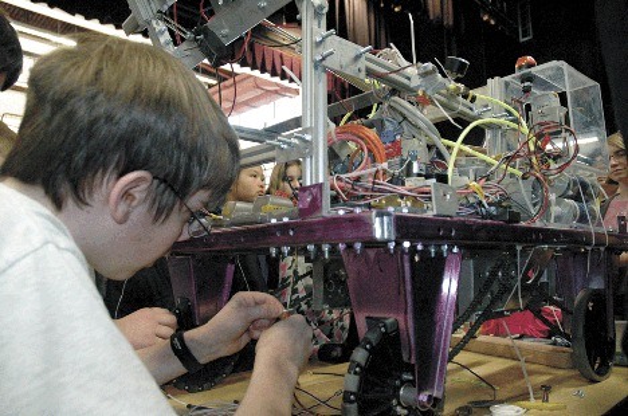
Bigger object, the black rubber wheel at x=592, y=336 or the black wristband at x=184, y=352? answer pls
Answer: the black rubber wheel
How wide do my fingers need to spread to hold the black wristband at x=184, y=352?
Answer: 0.02 meters
What size is the clear plastic box at x=570, y=98 along its longest edge?
Answer: 0.31 meters
